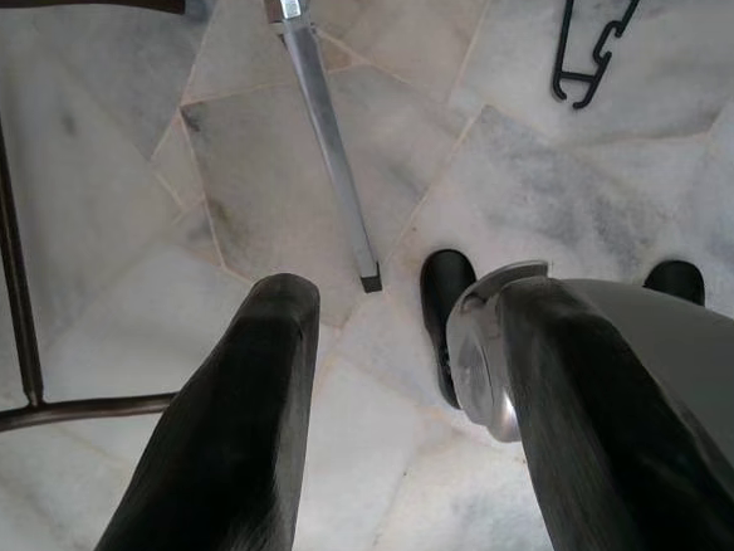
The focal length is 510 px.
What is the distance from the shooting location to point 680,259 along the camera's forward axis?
24.54 inches

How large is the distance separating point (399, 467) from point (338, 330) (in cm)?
19.0

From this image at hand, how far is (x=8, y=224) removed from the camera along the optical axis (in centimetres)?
53.0

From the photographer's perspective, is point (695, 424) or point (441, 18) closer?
point (695, 424)

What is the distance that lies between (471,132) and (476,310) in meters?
0.321

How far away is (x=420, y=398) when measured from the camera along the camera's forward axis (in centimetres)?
64.4

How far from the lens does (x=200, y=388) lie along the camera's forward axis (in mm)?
64

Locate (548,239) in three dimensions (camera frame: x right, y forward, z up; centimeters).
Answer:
(22.5, 62.9, 4.4)

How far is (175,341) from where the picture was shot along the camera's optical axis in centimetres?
66.2

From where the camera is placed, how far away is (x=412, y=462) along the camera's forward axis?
2.129ft

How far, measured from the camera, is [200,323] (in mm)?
658

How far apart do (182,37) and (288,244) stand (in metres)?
0.292

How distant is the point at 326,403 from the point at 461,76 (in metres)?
0.442

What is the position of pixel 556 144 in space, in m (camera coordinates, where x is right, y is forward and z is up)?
(0.233, 0.621, 0.162)

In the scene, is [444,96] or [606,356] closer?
[606,356]

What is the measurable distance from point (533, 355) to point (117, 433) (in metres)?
0.711

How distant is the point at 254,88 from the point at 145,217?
0.214 meters

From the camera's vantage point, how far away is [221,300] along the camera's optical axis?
2.148 ft

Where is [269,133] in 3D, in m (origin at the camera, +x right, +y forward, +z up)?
(-0.122, 0.638, 0.177)

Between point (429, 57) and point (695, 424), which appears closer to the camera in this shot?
point (695, 424)

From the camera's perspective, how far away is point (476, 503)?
64.7 centimetres
